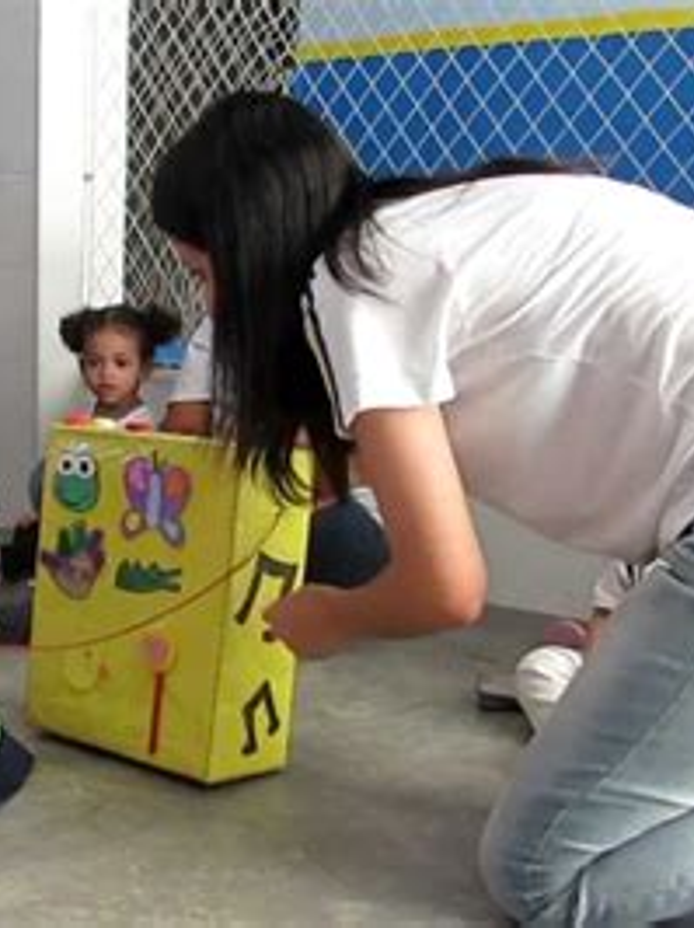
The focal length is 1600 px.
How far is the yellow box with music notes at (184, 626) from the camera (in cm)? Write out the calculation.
Endpoints: (175, 433), (177, 776)
Actual span ≈ 35.0 cm
Span in the image = √((177 − 175)² + (776 − 433)²) = 343 px
Depth = focal length × actual span / span in the image = 1600 × 35.0 / 343 = 163.3 cm
